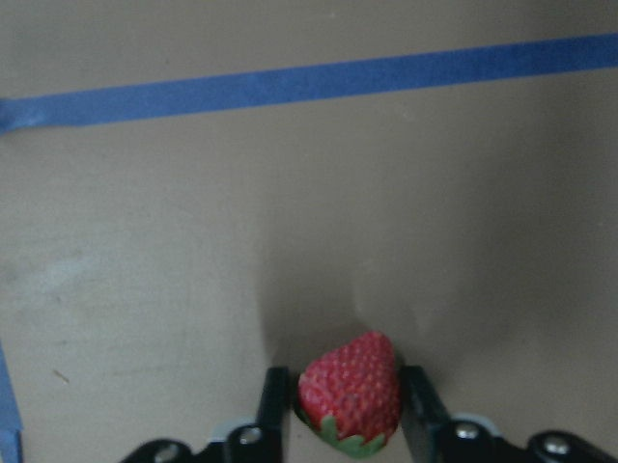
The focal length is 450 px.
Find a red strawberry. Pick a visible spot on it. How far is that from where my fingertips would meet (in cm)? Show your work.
Where the fingertips would meet: pixel (344, 394), depth ≈ 16.0 cm
Red strawberry: pixel (349, 390), depth ≈ 13.2 cm
Forward = object depth − fingertip depth = 13.2 − 16.0 = -2.8 cm
Right of the fingertips ≈ -0.1 cm
Down from the fingertips ≈ -1.1 cm
Total distance = √(forward² + right² + down²) = √((-2.8)² + (-0.1)² + (-1.1)²) = 3.0 cm
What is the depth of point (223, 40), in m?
0.133
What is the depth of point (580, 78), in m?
0.139
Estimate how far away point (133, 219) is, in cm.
14.2
